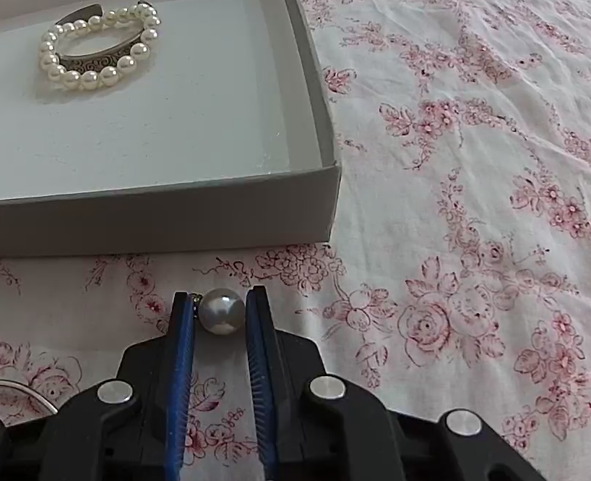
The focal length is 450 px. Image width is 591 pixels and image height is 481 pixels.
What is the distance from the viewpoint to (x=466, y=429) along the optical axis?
0.07 m

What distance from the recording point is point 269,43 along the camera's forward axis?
0.20 meters

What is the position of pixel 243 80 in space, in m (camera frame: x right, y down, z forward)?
(-0.022, -0.071, 0.189)

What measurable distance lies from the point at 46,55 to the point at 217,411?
7.34 inches

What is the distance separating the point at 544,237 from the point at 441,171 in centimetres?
4.8

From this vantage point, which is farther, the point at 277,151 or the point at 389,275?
the point at 277,151

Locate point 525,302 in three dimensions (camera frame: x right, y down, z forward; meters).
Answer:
(0.077, 0.022, 0.133)

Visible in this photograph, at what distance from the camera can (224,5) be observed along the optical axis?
0.23m

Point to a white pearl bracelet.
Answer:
[99, 52]

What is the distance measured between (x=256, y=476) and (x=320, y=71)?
0.404 feet

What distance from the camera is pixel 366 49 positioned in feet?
0.69

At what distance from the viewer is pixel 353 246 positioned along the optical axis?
146mm

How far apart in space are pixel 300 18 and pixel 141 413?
0.15 m

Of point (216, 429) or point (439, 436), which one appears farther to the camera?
point (216, 429)

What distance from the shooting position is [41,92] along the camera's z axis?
186mm

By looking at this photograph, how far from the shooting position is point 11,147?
0.17 m

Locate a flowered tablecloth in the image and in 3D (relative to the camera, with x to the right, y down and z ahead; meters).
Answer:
(511, 157), at (0.092, -0.032, 0.170)

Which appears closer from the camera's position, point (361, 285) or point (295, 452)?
point (295, 452)

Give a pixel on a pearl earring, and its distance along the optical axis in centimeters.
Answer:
(222,310), 11.9 centimeters

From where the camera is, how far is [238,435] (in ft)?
0.36
